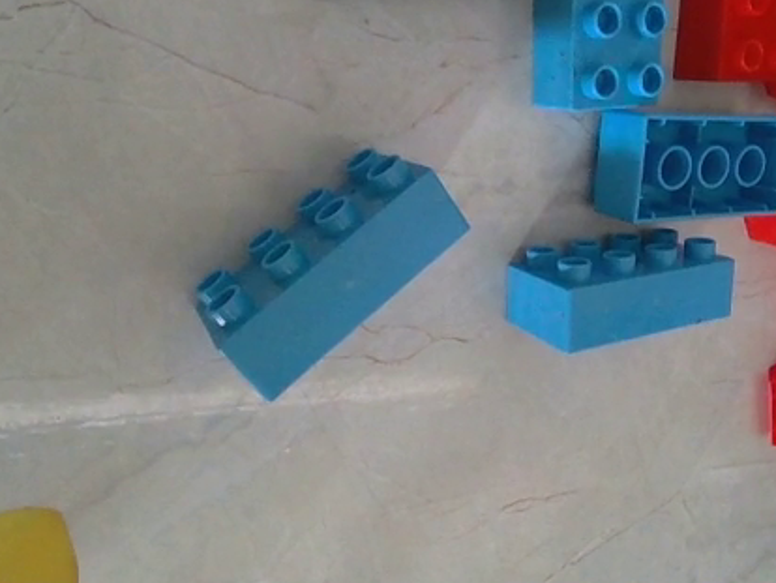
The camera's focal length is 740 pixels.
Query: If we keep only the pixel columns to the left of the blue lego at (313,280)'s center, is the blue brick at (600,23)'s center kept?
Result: no
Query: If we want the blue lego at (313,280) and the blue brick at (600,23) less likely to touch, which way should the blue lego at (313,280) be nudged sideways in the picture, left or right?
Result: left
